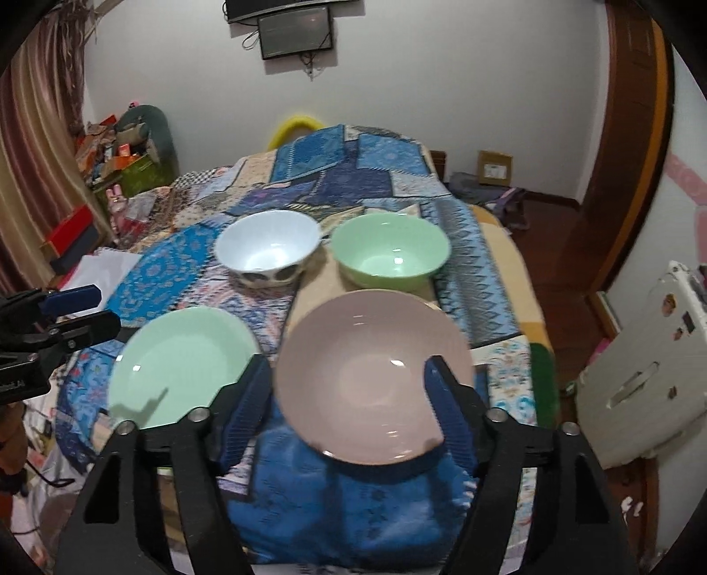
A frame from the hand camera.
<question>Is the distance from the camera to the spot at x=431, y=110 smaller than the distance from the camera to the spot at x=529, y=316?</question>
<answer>No</answer>
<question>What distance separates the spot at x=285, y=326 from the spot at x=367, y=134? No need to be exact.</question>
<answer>70 centimeters</answer>
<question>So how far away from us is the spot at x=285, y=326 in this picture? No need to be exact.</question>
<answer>28 centimeters</answer>
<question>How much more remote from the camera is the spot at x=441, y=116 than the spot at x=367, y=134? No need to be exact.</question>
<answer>55 centimeters</answer>
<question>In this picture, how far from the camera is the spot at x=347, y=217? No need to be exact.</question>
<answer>41 centimeters</answer>
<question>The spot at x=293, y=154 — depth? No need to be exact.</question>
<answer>79 centimeters</answer>
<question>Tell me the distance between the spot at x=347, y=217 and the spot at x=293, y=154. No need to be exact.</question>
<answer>53 centimeters</answer>
